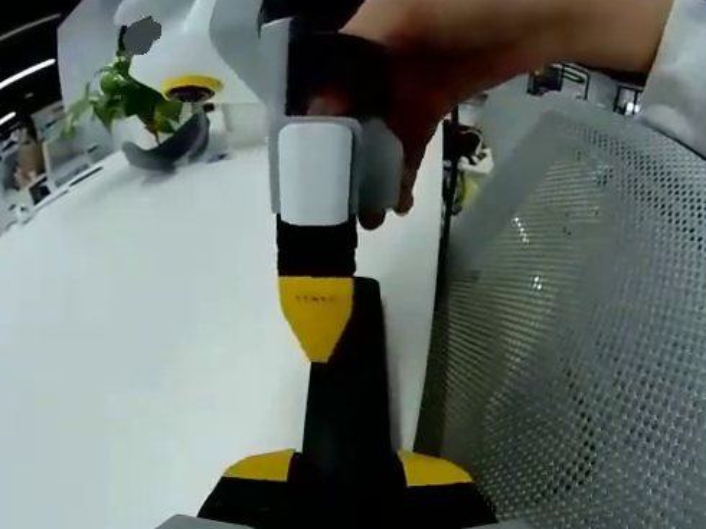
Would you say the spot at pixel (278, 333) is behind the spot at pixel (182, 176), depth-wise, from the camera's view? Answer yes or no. No.
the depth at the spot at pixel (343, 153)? 7.3 centimeters.
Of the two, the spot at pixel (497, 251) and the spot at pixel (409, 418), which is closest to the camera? The spot at pixel (409, 418).
